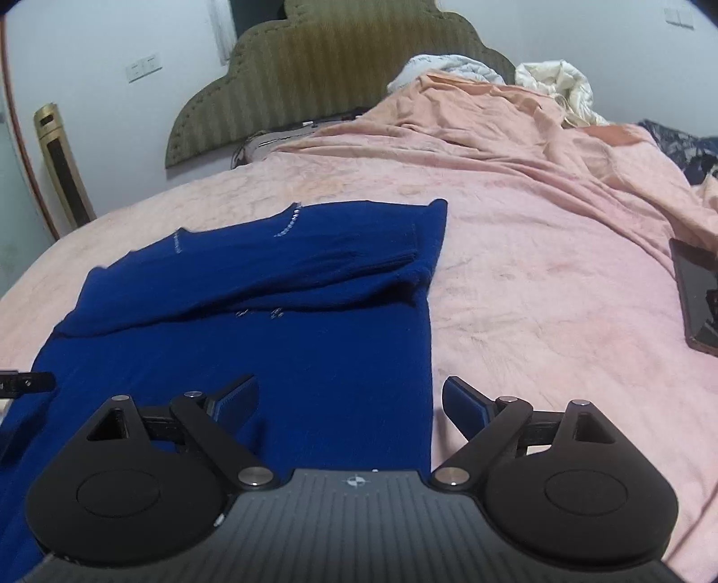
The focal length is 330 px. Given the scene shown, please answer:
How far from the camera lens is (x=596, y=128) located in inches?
15.62

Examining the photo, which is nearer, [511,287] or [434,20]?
[511,287]

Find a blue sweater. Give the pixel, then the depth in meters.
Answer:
[269,283], 0.260 meters

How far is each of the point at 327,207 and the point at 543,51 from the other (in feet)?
7.24

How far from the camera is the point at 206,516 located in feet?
0.14

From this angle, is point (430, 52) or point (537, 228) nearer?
point (537, 228)

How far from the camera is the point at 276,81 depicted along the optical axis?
49.00 inches

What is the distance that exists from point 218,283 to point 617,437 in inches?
11.70

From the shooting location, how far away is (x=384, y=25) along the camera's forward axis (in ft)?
4.03

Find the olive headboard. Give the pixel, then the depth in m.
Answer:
(337, 67), 1.294 m

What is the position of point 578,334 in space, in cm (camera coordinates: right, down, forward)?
(14.7, 2.3, 18.4)

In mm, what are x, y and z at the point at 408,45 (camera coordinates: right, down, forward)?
(275, -1298, 1323)

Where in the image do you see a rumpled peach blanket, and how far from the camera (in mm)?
(516, 126), 514 mm

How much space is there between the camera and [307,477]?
5.6cm

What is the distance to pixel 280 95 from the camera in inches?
50.61

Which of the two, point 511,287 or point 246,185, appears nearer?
point 511,287

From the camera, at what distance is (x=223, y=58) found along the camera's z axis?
1132 mm

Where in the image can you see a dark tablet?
[700, 296]

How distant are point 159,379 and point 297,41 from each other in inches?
61.36

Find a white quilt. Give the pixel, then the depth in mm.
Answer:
(557, 85), 550 mm

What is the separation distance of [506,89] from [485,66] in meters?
0.31

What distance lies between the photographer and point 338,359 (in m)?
0.20
